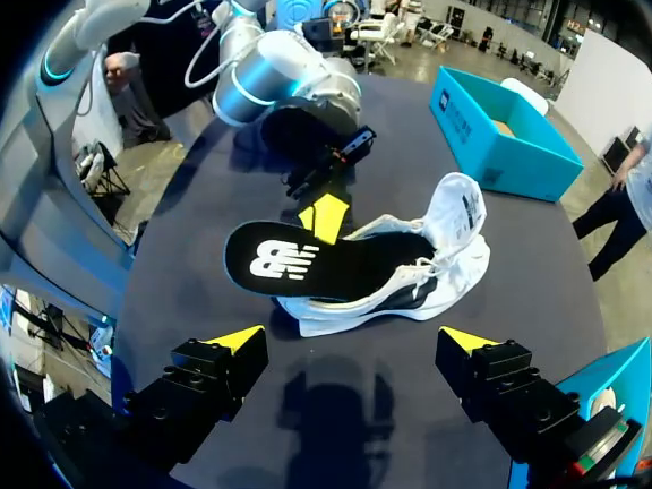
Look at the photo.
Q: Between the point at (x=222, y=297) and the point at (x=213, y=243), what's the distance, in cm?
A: Looks like 9.4 cm.
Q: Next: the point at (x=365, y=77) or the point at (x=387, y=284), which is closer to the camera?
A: Closer: the point at (x=387, y=284)
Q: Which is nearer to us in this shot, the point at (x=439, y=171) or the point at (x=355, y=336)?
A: That's the point at (x=355, y=336).
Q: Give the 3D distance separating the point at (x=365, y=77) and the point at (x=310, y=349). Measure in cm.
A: approx 86.1 cm
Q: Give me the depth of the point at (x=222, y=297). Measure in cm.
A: Approximately 31.3 cm.
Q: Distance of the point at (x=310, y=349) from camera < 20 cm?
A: no
